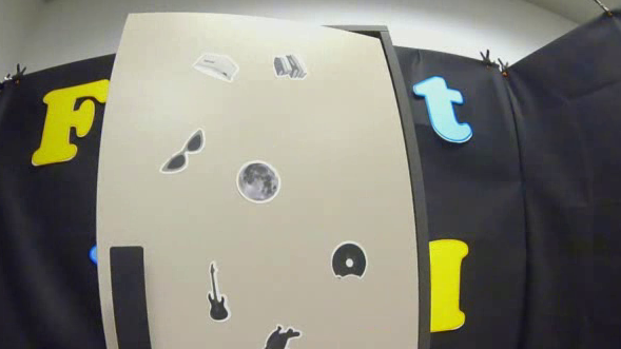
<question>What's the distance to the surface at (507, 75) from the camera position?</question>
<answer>Depth: 121.4 centimetres.</answer>
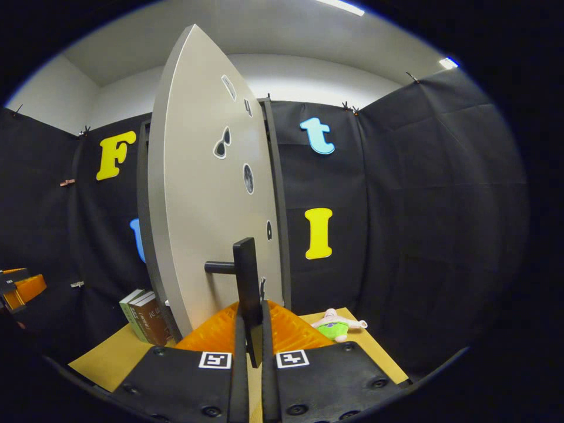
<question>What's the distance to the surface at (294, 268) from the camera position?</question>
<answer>Depth: 106.5 centimetres.</answer>
